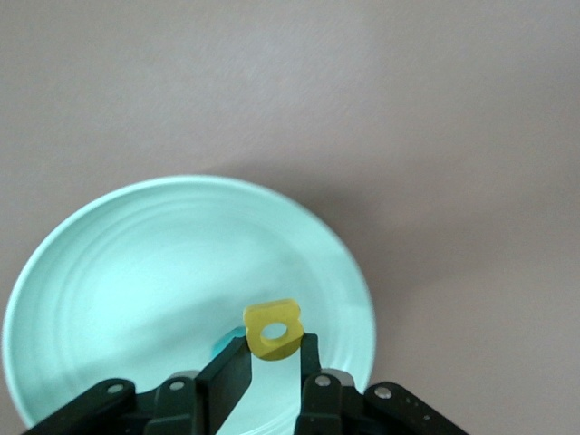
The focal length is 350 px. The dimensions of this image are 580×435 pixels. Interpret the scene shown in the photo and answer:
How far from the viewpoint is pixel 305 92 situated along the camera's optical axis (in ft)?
0.65

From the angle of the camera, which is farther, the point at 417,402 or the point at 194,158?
the point at 194,158

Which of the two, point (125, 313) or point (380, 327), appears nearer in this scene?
point (125, 313)

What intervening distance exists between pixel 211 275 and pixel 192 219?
0.04m

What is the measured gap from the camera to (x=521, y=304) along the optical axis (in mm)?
243

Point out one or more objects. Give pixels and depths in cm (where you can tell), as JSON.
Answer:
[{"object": "teal letter", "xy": [219, 343]}, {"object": "green plate", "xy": [137, 272], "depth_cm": 20.2}]

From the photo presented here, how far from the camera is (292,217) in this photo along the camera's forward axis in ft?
0.63

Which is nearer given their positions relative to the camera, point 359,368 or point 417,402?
point 417,402

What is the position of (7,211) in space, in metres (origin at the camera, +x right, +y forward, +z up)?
(-0.158, 0.192, 0.005)

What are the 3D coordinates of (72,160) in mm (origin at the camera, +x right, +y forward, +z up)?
(-121, 191, 33)

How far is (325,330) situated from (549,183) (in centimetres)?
17.5

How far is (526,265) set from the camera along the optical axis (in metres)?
0.24

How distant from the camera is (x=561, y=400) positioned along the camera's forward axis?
26.2 centimetres

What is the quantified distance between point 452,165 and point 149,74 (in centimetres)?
18.5

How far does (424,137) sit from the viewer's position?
0.21m

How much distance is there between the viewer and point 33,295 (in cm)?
18.3

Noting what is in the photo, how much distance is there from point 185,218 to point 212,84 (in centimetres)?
7.6

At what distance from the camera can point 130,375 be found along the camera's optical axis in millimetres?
212
